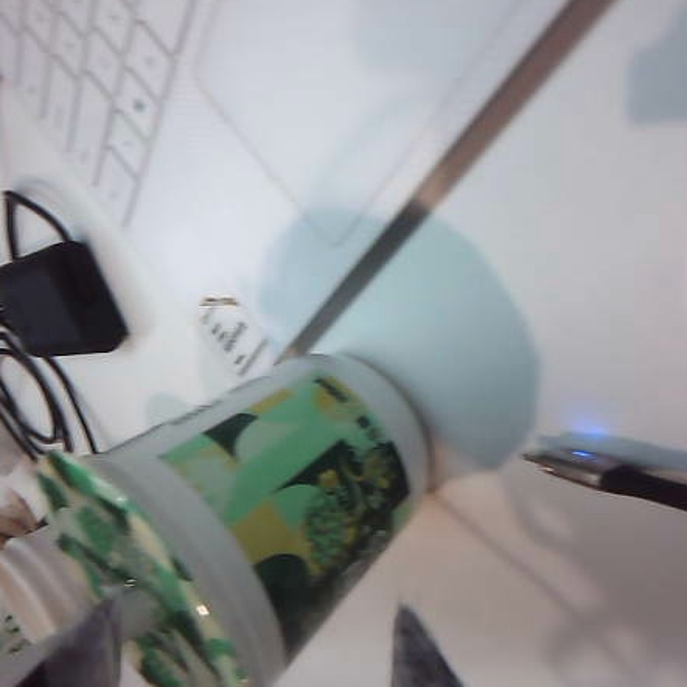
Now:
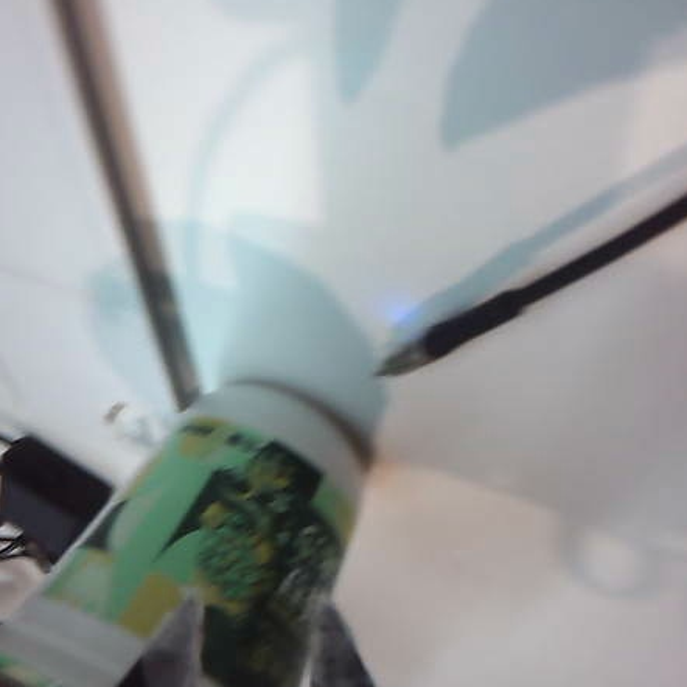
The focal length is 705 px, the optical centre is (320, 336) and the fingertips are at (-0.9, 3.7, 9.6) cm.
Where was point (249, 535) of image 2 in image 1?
[347, 514]
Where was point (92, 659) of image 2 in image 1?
[198, 549]
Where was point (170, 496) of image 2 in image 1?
[298, 439]
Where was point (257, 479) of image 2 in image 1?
[369, 469]
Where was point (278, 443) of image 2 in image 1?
[394, 447]
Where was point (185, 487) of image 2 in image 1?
[313, 439]
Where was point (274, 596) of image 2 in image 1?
[340, 574]
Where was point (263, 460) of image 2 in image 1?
[379, 455]
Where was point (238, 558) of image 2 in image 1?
[333, 529]
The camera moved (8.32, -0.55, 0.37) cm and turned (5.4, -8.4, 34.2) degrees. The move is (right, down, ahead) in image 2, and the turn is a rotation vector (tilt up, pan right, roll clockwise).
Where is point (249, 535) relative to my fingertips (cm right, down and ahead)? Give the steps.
Match in image 1: (347, 514)
Lens distortion: small
Without the rotation = (347, 514) rotated by (-5.4, 8.4, -34.2) degrees = (569, 509)
Parallax in x = 569 - 249 = 320 px
Pixels from centre = 569 - 320 = 249 px
Depth = (focal length × move right - pixels from centre × move ahead) / parallax = (705 × 8.32 - 249 × 0.37) / 320 = (5865.6 - 92.13) / 320 = 5773.47 / 320 = 18.0 cm
Right of the camera = (x - centre x) × depth / focal length = (249 - 320) × 18.0 / 705 = -1.8 cm
Down from the camera = (y - centre y) × depth / focal length = (535 - 336) × 18.0 / 705 = 5.1 cm
Offset = (right, down, depth) - fingertips = (-1.8, 5.1, 18.0) - (-0.9, 3.7, 9.6) = (-0.9, 1.4, 8.4) cm
Is that point where the fingertips would close? no
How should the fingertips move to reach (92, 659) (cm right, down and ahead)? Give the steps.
Match in image 1: (198, 549)
Lens distortion: small
Without the rotation = (198, 549) rotated by (-5.4, 8.4, -34.2) degrees = (459, 623)
Parallax in x = 459 - 92 = 367 px
Pixels from centre = 459 - 320 = 139 px
Depth = (focal length × move right - pixels from centre × move ahead) / parallax = (705 × 8.32 - 139 × 0.37) / 367 = (5865.6 - 51.43) / 367 = 5814.17 / 367 = 15.8 cm
Right of the camera = (x - centre x) × depth / focal length = (92 - 320) × 15.8 / 705 = -5.1 cm
Down from the camera = (y - centre y) × depth / focal length = (659 - 336) × 15.8 / 705 = 7.2 cm
Offset = (right, down, depth) - fingertips = (-5.1, 7.2, 15.8) - (-0.9, 3.7, 9.6) = (-4.2, 3.5, 6.2) cm
Is that point where the fingertips would close? no
